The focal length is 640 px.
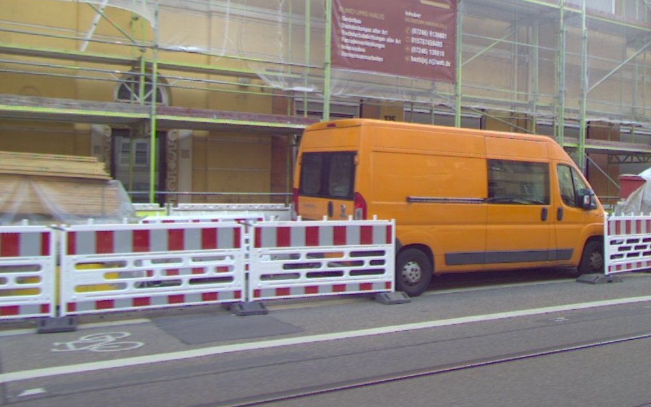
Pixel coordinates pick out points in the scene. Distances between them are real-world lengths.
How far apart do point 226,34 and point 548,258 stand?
718 centimetres

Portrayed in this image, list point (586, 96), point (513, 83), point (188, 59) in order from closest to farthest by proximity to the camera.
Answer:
point (188, 59) < point (513, 83) < point (586, 96)

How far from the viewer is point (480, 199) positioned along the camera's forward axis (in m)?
9.83

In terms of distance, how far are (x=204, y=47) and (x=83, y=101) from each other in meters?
2.46

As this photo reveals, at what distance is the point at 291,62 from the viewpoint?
13173 mm

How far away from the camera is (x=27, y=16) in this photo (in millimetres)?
10687

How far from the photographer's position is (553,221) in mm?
10643

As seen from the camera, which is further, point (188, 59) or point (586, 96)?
point (586, 96)

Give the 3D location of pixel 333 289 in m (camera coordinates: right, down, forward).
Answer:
(0.10, 1.09, 8.52)

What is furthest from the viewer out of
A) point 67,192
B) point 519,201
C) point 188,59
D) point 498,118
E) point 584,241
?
point 498,118

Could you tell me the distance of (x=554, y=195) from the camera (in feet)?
34.9

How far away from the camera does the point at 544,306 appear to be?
810cm

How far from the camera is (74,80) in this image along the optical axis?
442 inches

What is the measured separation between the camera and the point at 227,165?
12.6 metres

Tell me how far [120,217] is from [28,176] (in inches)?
81.6

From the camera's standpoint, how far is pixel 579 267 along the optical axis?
439 inches

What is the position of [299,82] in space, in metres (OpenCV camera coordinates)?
(-0.50, -2.23, 12.24)

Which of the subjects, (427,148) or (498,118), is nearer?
(427,148)

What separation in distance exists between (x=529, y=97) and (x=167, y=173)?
852cm

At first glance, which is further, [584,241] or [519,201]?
[584,241]

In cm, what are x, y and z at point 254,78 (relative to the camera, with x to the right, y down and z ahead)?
(-141, -239, 1272)

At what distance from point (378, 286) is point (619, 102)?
10167 mm

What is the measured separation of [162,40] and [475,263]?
689 cm
